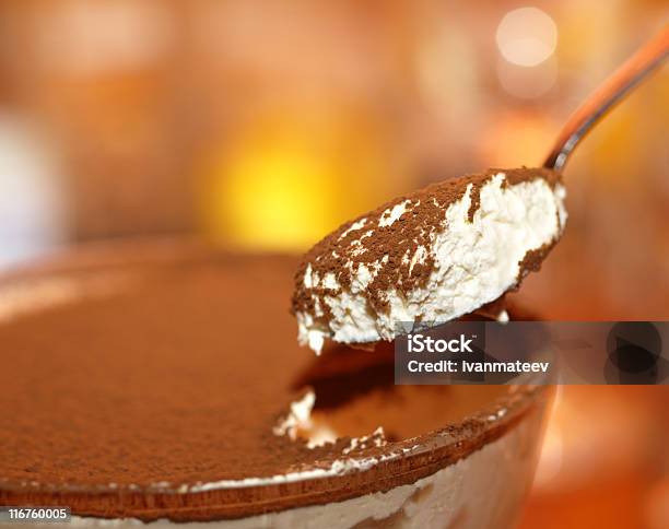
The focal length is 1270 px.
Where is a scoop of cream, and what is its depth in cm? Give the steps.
Pixel: (429, 255)
Edge pixels: (295, 314), (564, 196)
Size in the image = sqrt((564 - 295)^2 + (314 - 196)^2) = 294 px
True size: about 5.6 cm
Distance from the camera = focal length * true size / size in the image = 1270 * 5.6 / 294 = 24.2 cm
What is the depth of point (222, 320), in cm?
32.4
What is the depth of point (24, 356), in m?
0.293
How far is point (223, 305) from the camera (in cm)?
33.6
